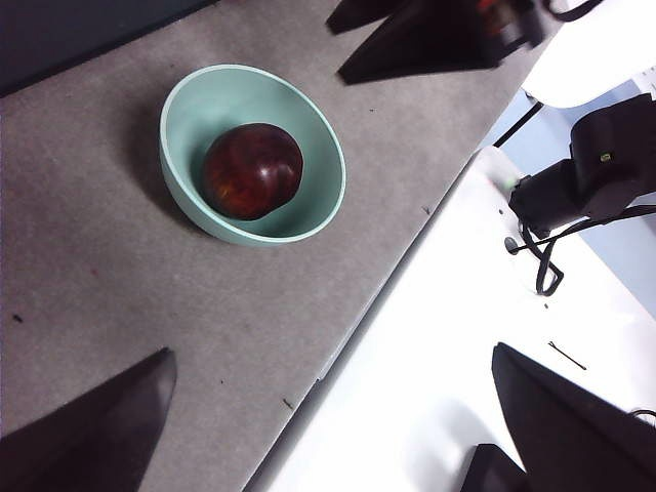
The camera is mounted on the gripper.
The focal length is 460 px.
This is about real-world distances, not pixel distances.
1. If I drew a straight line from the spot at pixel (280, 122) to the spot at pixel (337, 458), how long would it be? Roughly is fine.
About 24 centimeters.
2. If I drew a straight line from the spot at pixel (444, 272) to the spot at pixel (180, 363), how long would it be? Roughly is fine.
About 24 centimeters.
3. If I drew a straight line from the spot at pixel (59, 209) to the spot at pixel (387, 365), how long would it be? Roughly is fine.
About 24 centimeters.
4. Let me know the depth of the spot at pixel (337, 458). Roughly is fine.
About 31 centimeters.
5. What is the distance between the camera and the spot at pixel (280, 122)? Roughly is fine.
About 34 centimeters.
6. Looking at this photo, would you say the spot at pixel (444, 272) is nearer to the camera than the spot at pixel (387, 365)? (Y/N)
N.
